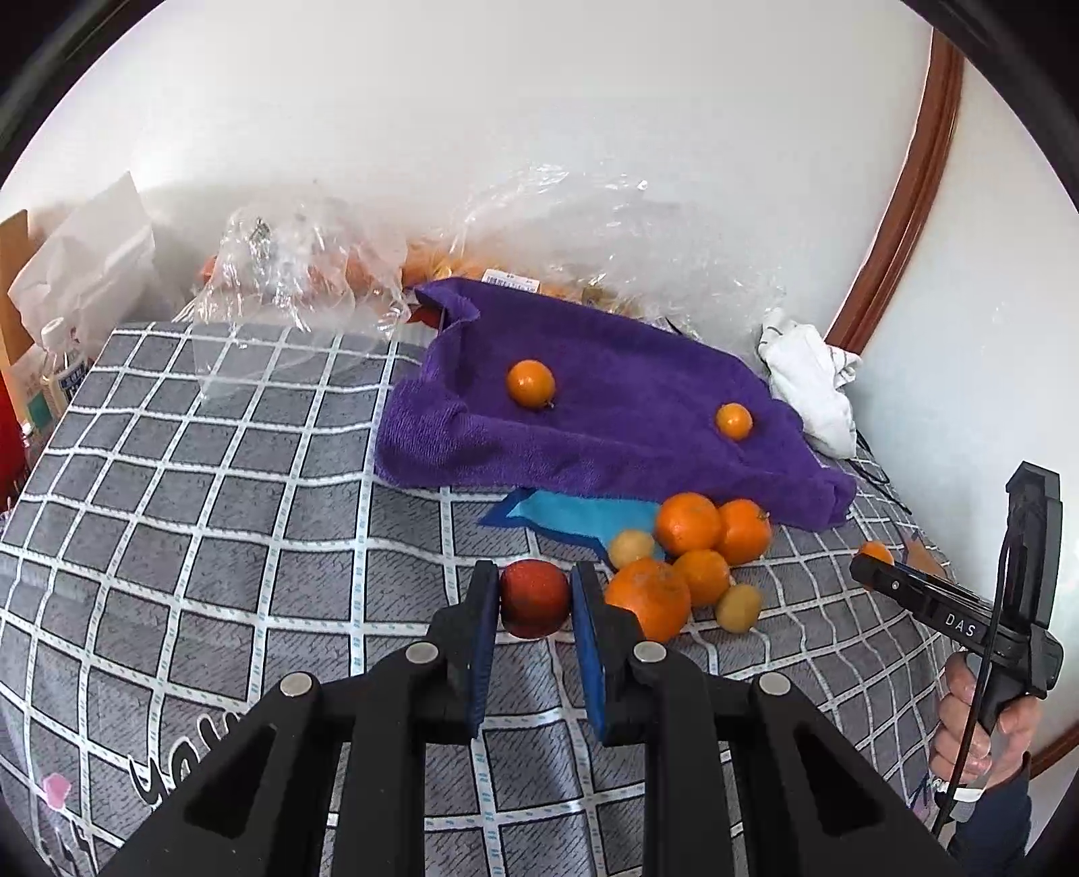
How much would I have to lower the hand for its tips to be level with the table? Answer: 51 millimetres
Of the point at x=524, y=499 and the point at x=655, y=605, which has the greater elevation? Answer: the point at x=655, y=605
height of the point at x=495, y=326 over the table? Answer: 16 millimetres
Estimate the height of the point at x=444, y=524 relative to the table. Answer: 0 millimetres
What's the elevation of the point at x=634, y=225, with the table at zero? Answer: 124 millimetres
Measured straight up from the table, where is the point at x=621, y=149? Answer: 213 millimetres
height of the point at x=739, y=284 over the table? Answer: 114 millimetres
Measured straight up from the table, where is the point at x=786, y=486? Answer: 31 millimetres
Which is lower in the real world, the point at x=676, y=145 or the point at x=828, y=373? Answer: the point at x=828, y=373
